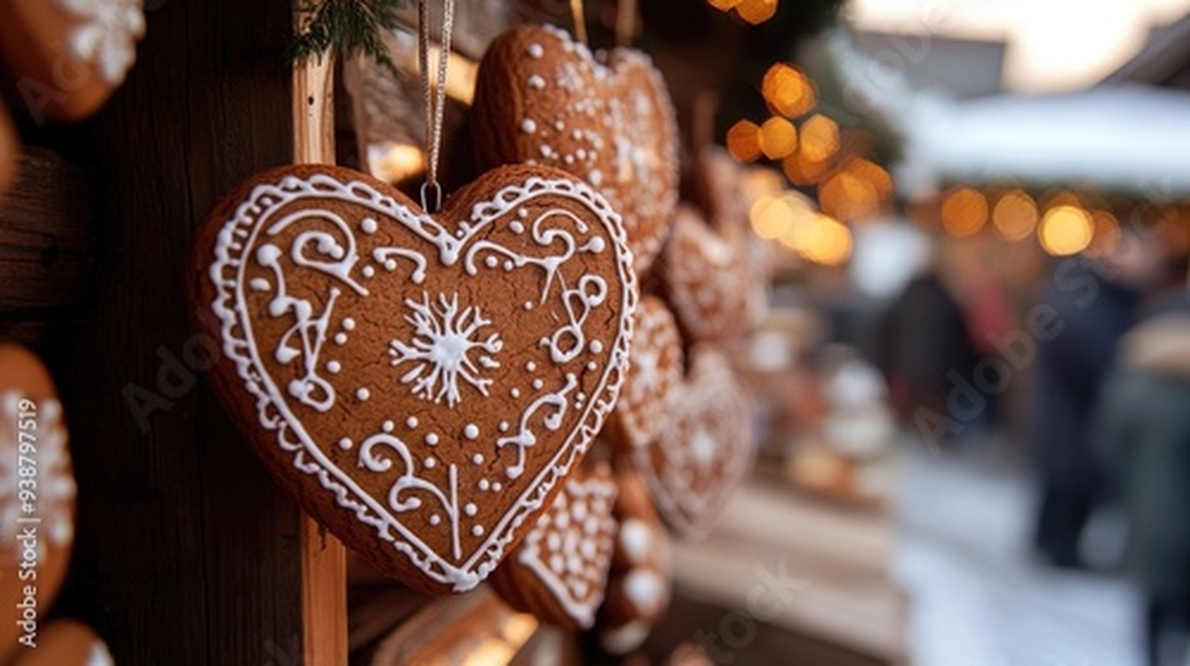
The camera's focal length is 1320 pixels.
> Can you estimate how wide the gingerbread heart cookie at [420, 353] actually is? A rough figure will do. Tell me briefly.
Somewhere near 14 cm.
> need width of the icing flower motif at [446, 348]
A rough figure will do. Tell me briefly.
Looks like 4 cm.
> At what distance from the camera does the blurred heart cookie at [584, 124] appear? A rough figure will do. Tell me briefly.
Roughly 55 cm from the viewpoint.
